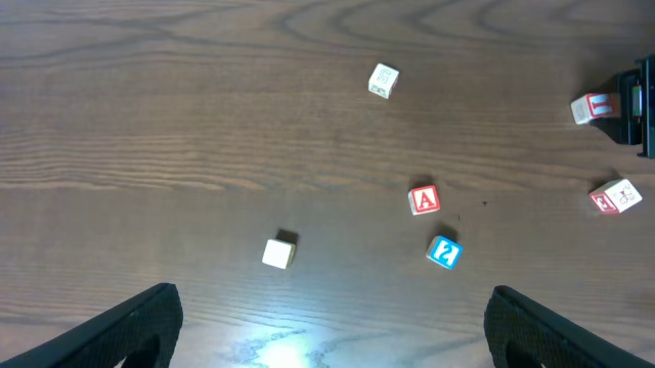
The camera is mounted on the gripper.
<question>hey, in this photo is the numbered block at (444, 250) on the left or right side of the pale cube at (278, 251)?</question>
<answer>right</answer>
<question>Would the fingertips stop short of being level with the numbered block at (444, 250) if the gripper moved 10 cm the way it points? Reply YES or NO.</question>
<answer>YES</answer>
